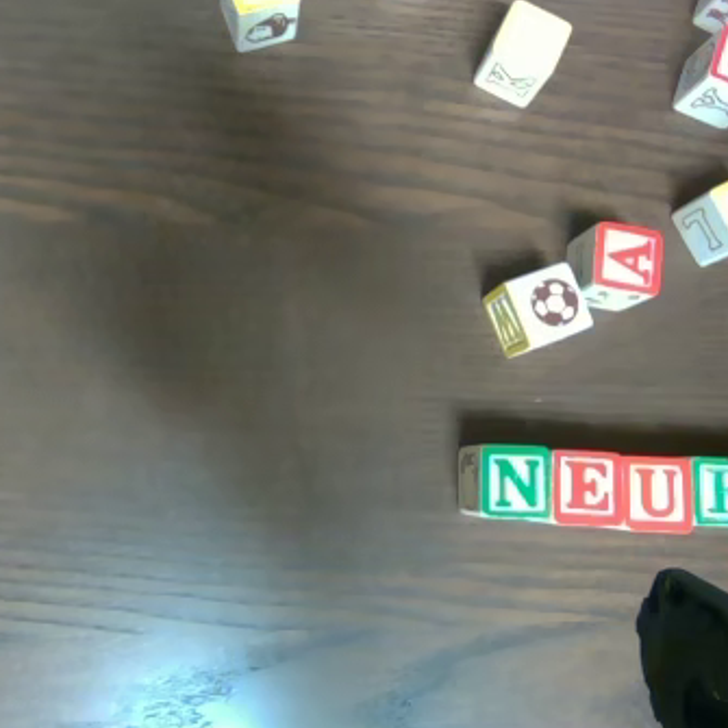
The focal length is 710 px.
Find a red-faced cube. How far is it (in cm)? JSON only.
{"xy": [618, 250], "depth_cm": 30.5}
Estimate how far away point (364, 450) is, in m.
0.31
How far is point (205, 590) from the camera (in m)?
0.30
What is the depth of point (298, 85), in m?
0.34
